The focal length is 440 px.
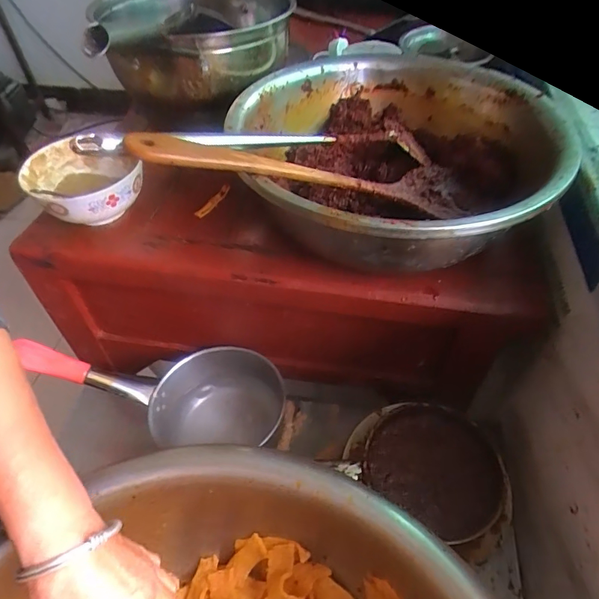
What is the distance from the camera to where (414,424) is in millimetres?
537

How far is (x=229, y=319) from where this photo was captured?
557 mm

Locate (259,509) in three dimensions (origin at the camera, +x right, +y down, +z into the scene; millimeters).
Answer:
(-40, 210, 441)

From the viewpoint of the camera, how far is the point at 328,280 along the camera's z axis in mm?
477

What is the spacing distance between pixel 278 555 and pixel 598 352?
37.0cm

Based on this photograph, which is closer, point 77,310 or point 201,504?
point 201,504

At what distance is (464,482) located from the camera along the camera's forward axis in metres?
0.492

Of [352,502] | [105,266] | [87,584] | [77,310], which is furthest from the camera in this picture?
[77,310]

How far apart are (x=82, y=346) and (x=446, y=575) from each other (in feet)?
1.787

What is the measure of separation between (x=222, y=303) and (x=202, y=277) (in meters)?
0.048

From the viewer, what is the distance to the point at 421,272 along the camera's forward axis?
0.460m

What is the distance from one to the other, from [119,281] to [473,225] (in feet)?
1.299

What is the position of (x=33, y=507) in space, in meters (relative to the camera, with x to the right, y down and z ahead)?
(-0.185, 0.144, 0.306)

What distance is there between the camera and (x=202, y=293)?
0.514 metres

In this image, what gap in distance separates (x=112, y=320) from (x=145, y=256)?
0.136 m

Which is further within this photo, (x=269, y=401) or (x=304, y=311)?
(x=269, y=401)

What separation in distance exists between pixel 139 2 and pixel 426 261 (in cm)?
60.9

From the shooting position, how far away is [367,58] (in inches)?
23.36

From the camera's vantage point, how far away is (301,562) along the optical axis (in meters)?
0.461

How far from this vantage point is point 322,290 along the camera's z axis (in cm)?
47.6

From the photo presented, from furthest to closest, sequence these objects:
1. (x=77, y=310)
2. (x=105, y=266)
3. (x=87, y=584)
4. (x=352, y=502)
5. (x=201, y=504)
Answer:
(x=77, y=310), (x=105, y=266), (x=201, y=504), (x=352, y=502), (x=87, y=584)

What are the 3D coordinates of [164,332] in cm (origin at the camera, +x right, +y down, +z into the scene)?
(-18.5, 4.6, 60.4)

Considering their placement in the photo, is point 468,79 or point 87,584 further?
point 468,79
